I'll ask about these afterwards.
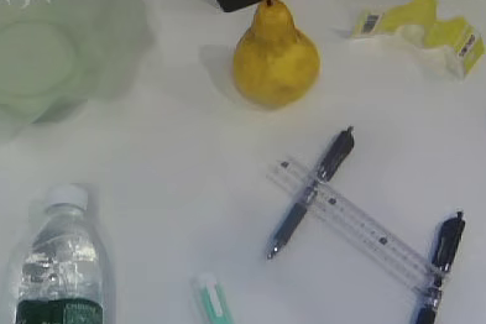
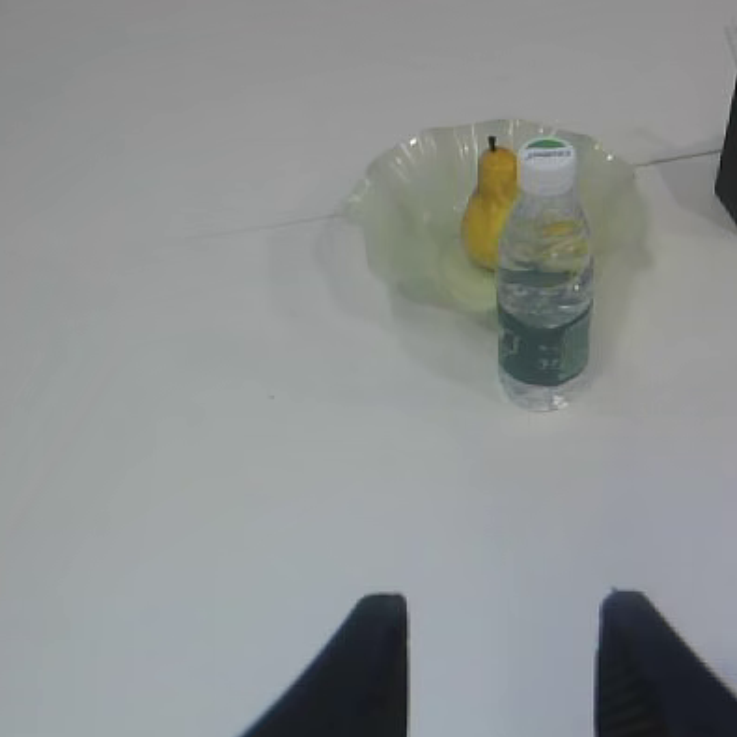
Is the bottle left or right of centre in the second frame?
Right.
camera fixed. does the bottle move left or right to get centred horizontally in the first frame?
Right.
